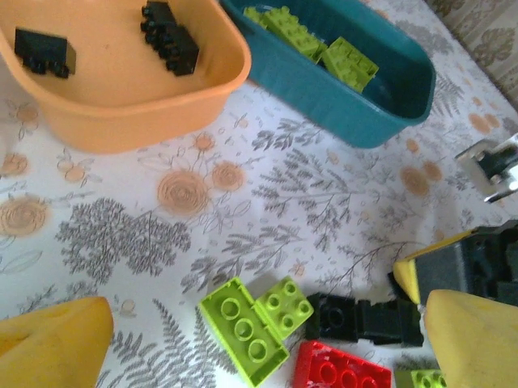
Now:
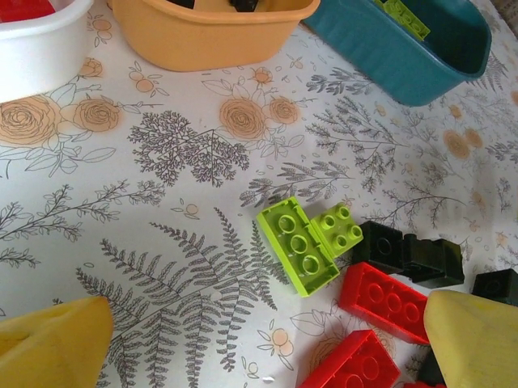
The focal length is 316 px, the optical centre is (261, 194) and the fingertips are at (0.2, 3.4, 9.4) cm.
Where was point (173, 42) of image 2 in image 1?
[95, 133]
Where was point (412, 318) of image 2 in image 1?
out of view
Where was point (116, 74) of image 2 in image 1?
[42, 167]
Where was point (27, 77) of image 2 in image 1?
out of view
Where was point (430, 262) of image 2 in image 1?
[385, 329]
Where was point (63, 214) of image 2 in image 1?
out of view
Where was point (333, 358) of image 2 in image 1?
out of view
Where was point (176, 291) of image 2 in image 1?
out of view
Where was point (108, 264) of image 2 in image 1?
out of view
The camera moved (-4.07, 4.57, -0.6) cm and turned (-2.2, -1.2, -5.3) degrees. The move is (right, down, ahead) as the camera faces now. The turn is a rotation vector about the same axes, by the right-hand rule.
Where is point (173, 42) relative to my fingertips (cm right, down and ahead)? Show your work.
In image 1: (95, 133)
Lens distortion: small
Without the rotation = (95, 133) rotated by (2.2, 1.2, 5.3) degrees = (109, 106)
Parallax in x = 109 - 173 = -64 px
Pixels from centre = 109 - 261 = -152 px
Depth = (focal length * move right - pixels from centre * move ahead) / parallax = (316 * (-4.07) - (-152) * (-0.6)) / (-64) = (-1286.12 - 91.2) / (-64) = -1377.32 / (-64) = 21.5 cm
Right of the camera = (x - centre x) * depth / focal length = (173 - 261) * 21.5 / 316 = -6.0 cm
Down from the camera = (y - centre y) * depth / focal length = (42 - 194) * 21.5 / 316 = -10.3 cm
From the fingertips = (right, down, depth) - fingertips = (-6.0, -10.3, 21.5) - (0.2, 3.4, 9.4) = (-6.2, -13.7, 12.1) cm
Would closing now pinch that exact spot? no
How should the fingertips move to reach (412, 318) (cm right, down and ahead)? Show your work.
In image 1: out of view, so can't triangulate
Depth by eye ≈ 21.8 cm
Right of the camera ≈ 10.5 cm
Down from the camera ≈ 8.7 cm
From the fingertips = (right, down, depth) - fingertips = (10.5, 8.7, 21.8) - (0.2, 3.4, 9.4) = (10.3, 5.3, 12.4) cm
Would closing now pinch that exact spot? no
